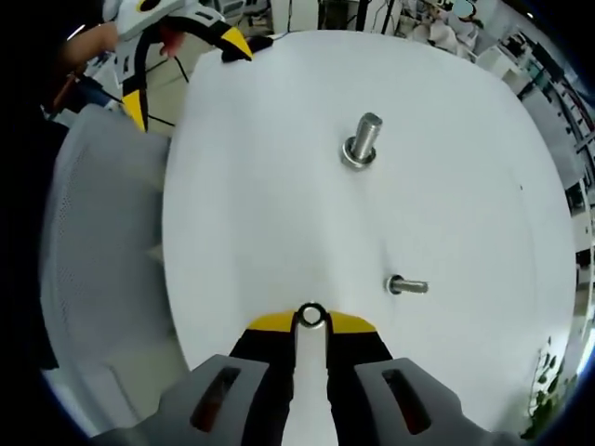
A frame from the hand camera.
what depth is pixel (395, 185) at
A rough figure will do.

around 8 in

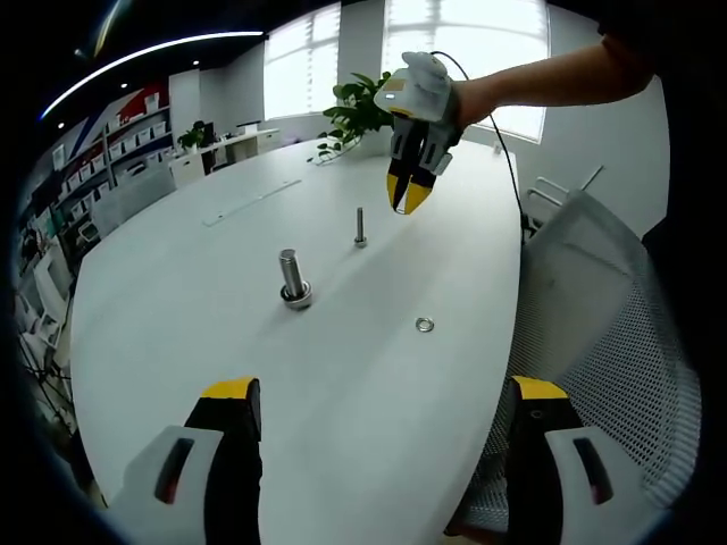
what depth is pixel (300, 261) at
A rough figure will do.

around 13 in

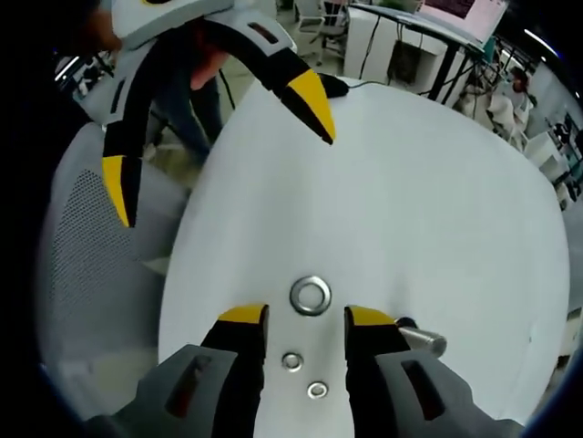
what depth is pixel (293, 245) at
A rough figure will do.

around 7 in

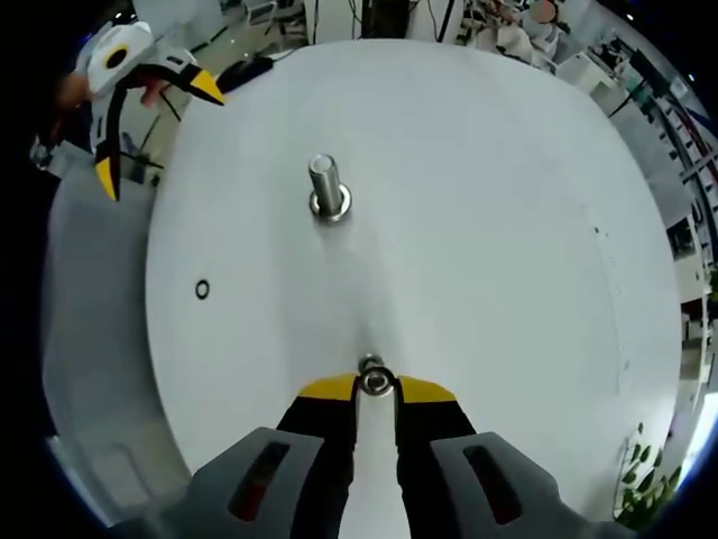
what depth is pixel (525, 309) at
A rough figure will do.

around 8 in

